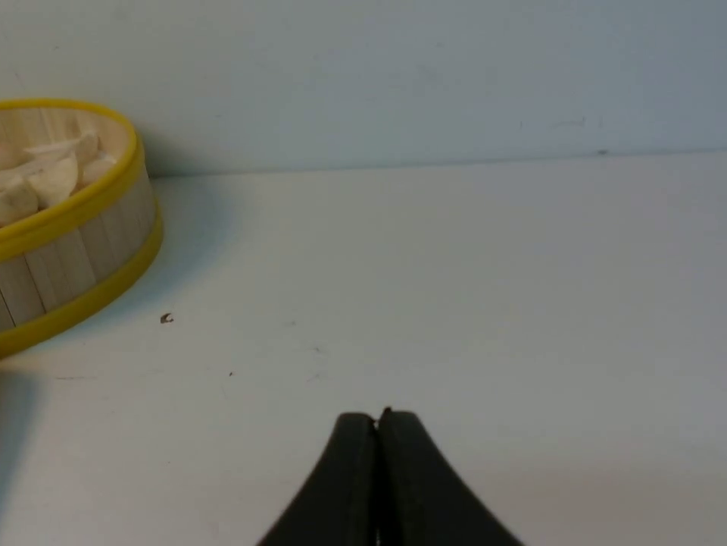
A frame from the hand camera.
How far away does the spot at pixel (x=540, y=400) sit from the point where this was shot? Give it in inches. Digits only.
13.3
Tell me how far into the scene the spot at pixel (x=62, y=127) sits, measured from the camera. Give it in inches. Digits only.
21.7
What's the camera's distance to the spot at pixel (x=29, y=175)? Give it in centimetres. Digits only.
48.7
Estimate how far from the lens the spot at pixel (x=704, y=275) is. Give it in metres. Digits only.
0.418
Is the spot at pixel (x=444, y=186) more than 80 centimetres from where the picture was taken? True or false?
False
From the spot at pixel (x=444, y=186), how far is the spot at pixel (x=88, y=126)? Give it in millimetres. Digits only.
281
